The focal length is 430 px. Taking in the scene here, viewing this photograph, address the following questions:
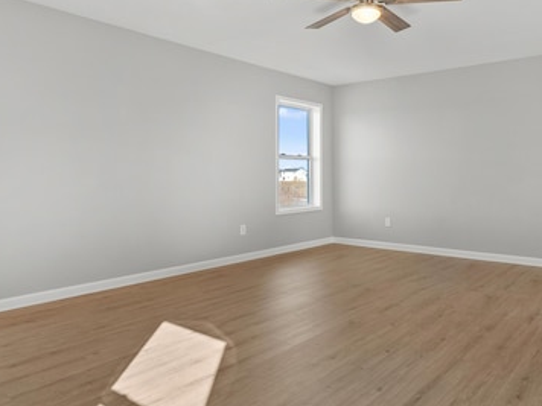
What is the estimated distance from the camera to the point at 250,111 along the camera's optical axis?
5672 mm

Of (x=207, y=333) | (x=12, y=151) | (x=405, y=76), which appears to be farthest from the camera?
(x=405, y=76)

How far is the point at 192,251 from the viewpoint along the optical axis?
5.15 m

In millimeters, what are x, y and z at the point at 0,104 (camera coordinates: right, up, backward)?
(-2153, 819, -3755)

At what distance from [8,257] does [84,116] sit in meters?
1.36

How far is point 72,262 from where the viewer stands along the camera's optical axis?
4.24 meters

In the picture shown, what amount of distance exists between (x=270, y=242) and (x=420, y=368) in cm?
367

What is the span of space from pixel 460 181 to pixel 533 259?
1300 millimetres

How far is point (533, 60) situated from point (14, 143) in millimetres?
5531

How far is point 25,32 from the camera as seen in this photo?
151 inches

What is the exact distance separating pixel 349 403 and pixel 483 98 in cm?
458

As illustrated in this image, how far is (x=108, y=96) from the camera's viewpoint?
14.4 ft

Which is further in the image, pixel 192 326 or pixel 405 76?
pixel 405 76

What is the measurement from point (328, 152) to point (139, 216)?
3.31 metres

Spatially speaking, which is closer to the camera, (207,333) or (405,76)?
(207,333)

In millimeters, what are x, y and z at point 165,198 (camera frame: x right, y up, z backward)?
(-1110, 68, -4878)

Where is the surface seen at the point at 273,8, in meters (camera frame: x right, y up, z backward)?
(0.03, 1.72, -3.71)

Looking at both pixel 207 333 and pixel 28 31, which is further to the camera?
pixel 28 31

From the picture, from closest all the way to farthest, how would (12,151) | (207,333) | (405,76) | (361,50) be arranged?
1. (207,333)
2. (12,151)
3. (361,50)
4. (405,76)

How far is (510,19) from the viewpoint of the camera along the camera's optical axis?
12.1 feet

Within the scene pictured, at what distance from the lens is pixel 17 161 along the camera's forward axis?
387 cm

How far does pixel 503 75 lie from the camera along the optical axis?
5.08 meters

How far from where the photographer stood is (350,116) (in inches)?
263
